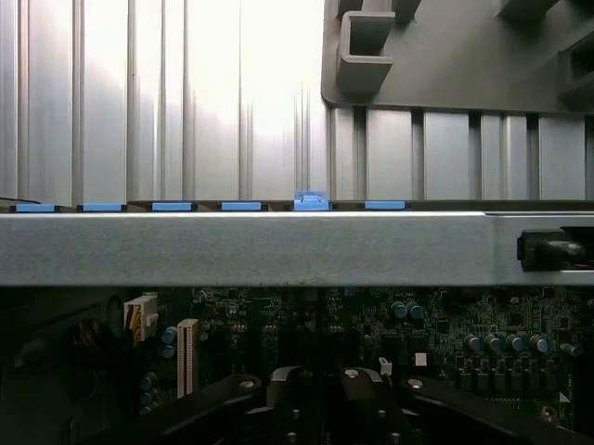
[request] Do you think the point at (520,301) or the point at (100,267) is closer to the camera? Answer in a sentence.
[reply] The point at (100,267) is closer.
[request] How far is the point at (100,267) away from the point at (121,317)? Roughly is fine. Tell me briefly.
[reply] Straight line: 161 mm.
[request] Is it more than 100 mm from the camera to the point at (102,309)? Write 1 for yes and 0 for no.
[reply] 1
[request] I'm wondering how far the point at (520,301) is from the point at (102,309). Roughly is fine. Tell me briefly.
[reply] Somewhere around 251 mm.
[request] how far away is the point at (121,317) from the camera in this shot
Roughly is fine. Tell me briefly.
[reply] 223 mm, roughly.
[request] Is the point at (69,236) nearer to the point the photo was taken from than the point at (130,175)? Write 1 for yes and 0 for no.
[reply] 1
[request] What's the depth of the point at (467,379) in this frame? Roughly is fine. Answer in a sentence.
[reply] The point at (467,379) sits about 225 mm away.
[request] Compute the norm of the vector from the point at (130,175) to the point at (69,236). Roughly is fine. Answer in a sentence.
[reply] It comes to 182 mm.
